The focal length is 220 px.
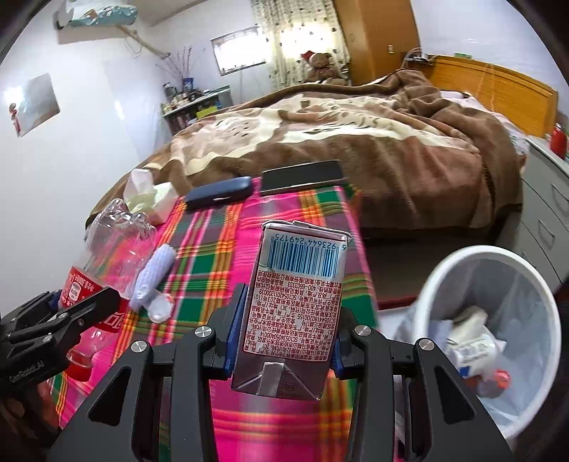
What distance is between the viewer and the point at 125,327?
24.0 cm

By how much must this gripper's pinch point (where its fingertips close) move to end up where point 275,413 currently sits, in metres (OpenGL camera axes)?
(-0.004, -0.114, -0.013)

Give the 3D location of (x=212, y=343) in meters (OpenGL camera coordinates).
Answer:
(-0.025, -0.040, -0.073)

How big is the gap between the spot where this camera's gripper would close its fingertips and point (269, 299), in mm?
54

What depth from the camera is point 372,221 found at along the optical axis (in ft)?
1.798

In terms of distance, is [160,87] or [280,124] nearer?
[280,124]

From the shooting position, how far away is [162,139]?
1.939 metres

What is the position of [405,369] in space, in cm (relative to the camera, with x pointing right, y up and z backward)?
(4.6, -4.9, -5.9)

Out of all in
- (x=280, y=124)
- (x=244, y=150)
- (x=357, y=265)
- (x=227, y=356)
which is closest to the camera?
(x=227, y=356)

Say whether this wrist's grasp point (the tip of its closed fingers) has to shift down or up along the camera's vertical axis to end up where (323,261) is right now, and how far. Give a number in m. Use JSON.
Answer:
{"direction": "up", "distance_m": 0.027}

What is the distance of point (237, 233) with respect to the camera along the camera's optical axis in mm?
328

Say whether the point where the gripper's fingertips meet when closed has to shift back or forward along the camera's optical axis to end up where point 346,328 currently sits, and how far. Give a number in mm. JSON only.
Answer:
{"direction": "back", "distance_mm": 50}

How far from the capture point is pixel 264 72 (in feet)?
6.548

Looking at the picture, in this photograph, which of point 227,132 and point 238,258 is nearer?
point 238,258

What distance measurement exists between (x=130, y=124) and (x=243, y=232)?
1997mm

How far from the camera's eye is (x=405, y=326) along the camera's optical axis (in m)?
0.214

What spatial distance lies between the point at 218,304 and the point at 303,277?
0.195 meters

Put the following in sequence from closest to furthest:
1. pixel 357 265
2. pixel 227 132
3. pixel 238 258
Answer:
pixel 357 265 < pixel 238 258 < pixel 227 132

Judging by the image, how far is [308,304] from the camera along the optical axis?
0.075 meters

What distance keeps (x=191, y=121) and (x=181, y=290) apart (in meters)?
2.417

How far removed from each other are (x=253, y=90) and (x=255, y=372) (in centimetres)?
273.0

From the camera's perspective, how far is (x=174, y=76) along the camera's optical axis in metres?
1.904

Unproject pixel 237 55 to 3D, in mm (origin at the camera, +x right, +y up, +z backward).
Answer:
(-480, 2089, -1853)

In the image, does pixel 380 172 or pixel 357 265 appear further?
pixel 380 172

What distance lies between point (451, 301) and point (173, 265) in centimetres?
41.9

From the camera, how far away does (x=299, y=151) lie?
0.556 metres

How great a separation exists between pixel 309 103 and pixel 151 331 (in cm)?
137.9
